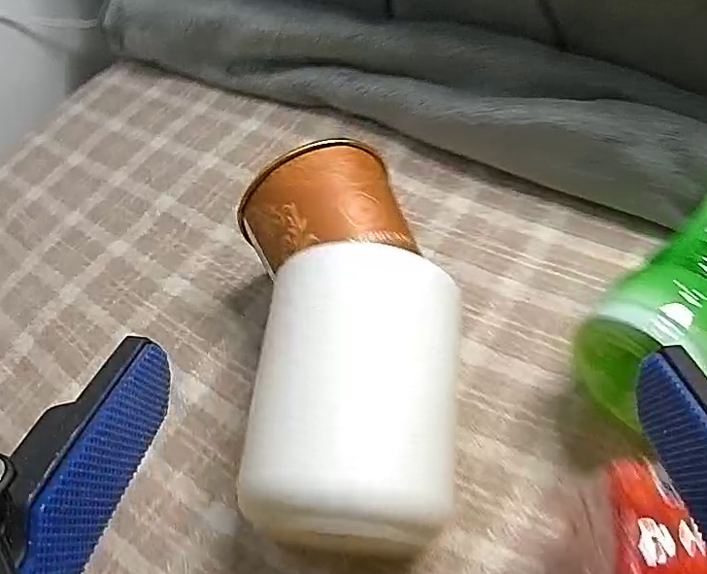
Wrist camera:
closer to camera (the spot at pixel (36, 453) vs the spot at pixel (431, 43))	the spot at pixel (36, 453)
the spot at pixel (431, 43) → the spot at pixel (274, 421) length	9.3 inches
more distant of the spot at pixel (477, 20) / the spot at pixel (274, 421)	the spot at pixel (477, 20)
the spot at pixel (436, 522) distance from viewpoint	7.0 inches
estimated 3D distance, the spot at pixel (436, 522) to the spot at pixel (357, 135)	9.5 inches
camera range to the spot at pixel (357, 135)	13.8 inches
